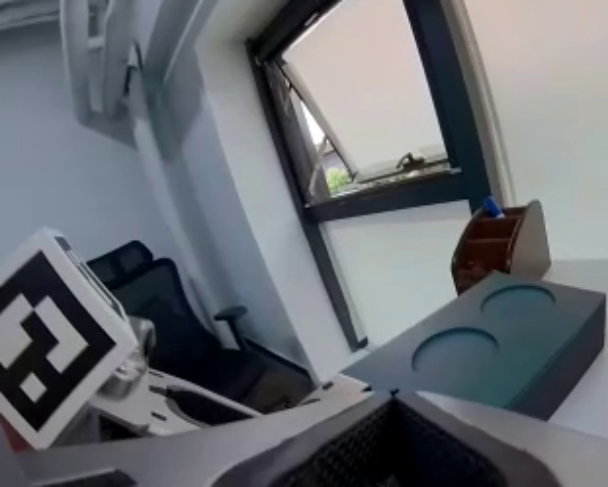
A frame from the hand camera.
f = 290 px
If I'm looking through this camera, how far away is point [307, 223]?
147.3 cm

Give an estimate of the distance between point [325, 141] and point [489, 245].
126.2 cm

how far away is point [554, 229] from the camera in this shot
62.6 cm

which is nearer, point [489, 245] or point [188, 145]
Point [489, 245]

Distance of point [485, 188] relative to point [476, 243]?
39.8 cm

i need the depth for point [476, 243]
38.3 cm

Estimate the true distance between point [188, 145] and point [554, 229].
180.4 cm

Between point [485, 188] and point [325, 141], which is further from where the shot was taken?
Point [325, 141]

